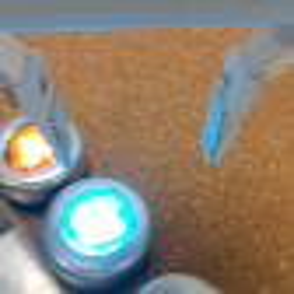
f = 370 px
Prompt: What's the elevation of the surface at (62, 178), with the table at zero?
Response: 0.032 meters

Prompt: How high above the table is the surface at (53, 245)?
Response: 0.039 meters

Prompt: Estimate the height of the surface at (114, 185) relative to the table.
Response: 0.040 meters

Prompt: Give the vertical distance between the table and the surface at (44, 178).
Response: 0.037 meters

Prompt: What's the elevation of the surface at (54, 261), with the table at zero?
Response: 0.033 meters

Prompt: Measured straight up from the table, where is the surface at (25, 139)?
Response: 0.044 meters

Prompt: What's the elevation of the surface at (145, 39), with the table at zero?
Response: 0.000 meters

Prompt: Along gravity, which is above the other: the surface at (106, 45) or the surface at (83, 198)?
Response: the surface at (83, 198)

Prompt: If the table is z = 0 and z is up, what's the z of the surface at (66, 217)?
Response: 0.043 meters

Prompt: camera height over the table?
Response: 0.253 meters

